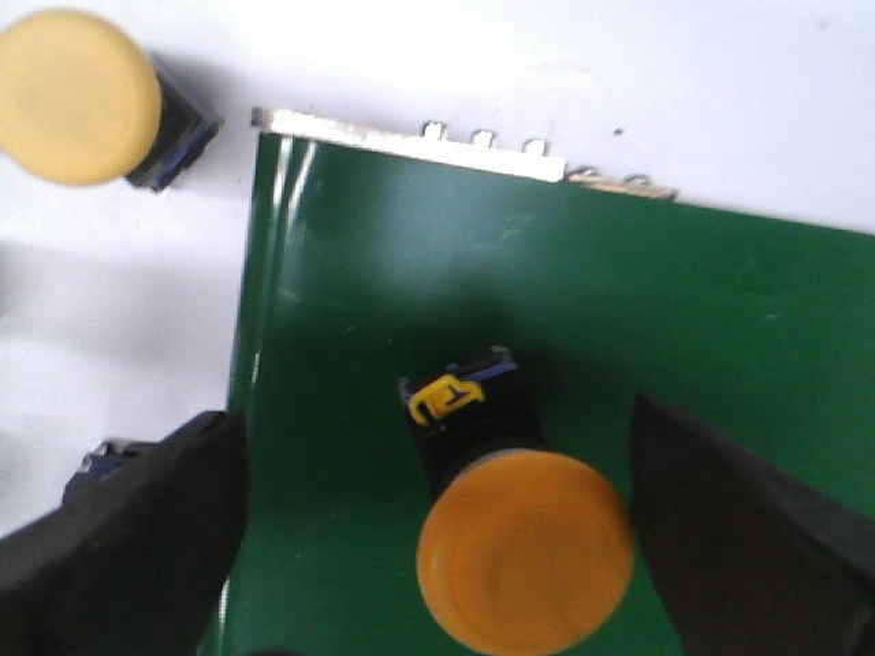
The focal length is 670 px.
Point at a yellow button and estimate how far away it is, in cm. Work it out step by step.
Position in the image: (527, 554)
Endpoints: (419, 553), (633, 553)
Span in the image = 633 − 419 = 214 px
Real span ≈ 3.6 cm
Depth = focal length × real span ÷ span in the image = 670 × 3.6 ÷ 214 = 11.3 cm
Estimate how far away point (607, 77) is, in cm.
23.9
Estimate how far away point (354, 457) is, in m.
0.183
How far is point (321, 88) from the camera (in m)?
0.227
